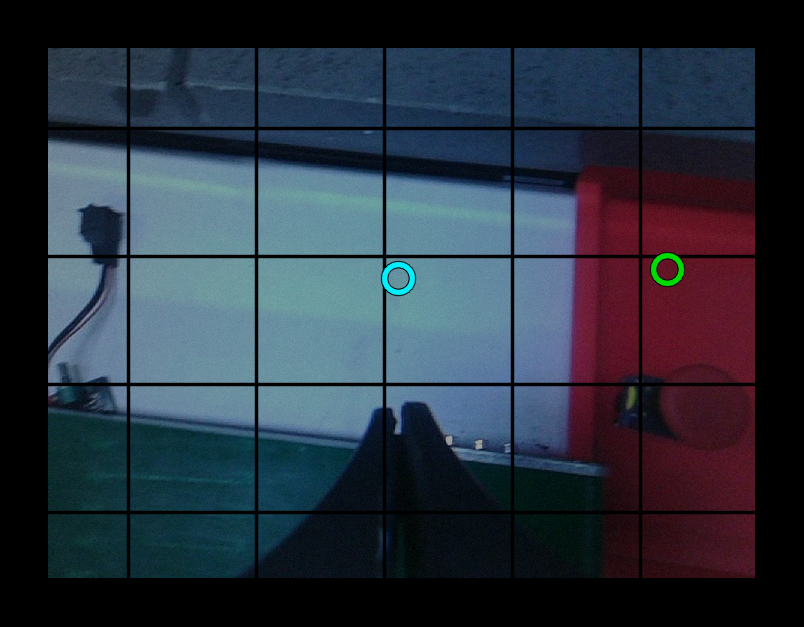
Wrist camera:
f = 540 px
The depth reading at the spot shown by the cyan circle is 34.4 centimeters.
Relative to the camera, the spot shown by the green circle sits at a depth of 33.6 centimeters.
